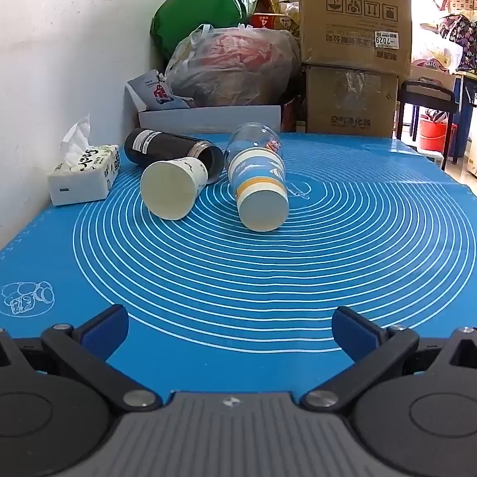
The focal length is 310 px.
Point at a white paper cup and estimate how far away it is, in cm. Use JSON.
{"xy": [172, 190], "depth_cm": 34.8}
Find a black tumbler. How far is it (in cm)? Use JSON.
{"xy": [170, 150], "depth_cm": 44.8}
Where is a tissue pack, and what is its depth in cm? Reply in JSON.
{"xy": [84, 171], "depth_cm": 40.1}
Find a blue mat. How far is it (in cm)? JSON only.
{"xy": [232, 279], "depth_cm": 26.6}
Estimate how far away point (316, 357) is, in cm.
19.0
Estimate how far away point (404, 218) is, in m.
0.344
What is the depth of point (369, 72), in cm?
66.0
